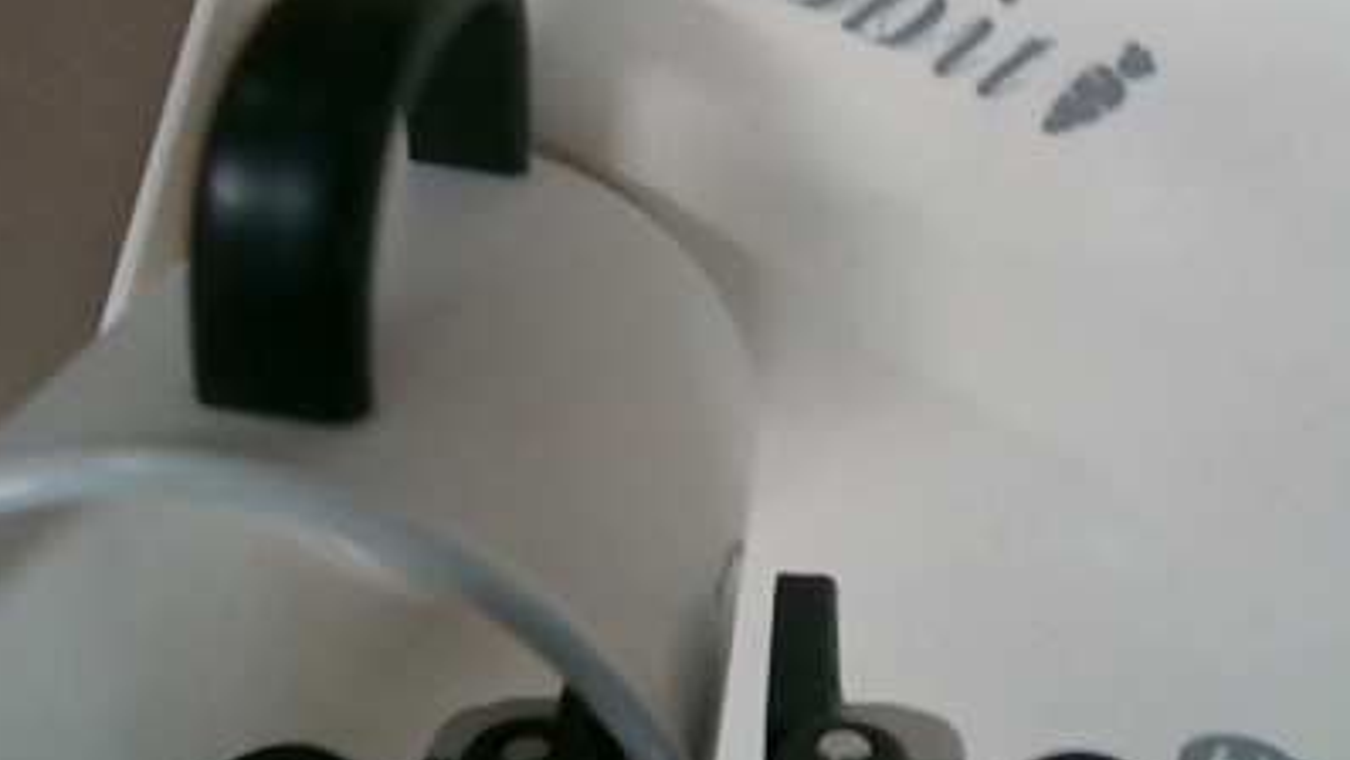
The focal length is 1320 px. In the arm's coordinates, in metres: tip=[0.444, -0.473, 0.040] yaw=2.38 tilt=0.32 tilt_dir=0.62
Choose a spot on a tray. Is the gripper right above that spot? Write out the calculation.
Tray: pixel (1304, 313)
Going straight down, the gripper lands at: (748, 482)
Offset right in the picture ≈ 0.081 m
Offset up in the picture ≈ 0.031 m
Picture right, in the arm's axes = (cos(yaw), sin(yaw)) = (cos(2.38), sin(2.38)) = (-0.724, 0.690)
Picture up, in the arm's axes = (-sin(yaw), cos(yaw)) = (-0.690, -0.724)
Move = offset right × picture right + offset up × picture up = 0.081 × (-0.724, 0.690) + 0.031 × (-0.690, -0.724) = (-0.080, 0.033) m
Target = tip + move = (0.444, -0.473) + (-0.080, 0.033) = (0.364, -0.440) m
Length of the move = √((-0.080)² + 0.033²) = 0.087 m
Lined up (within 0.02 m)? 0.087 ≥ 0.02, so no
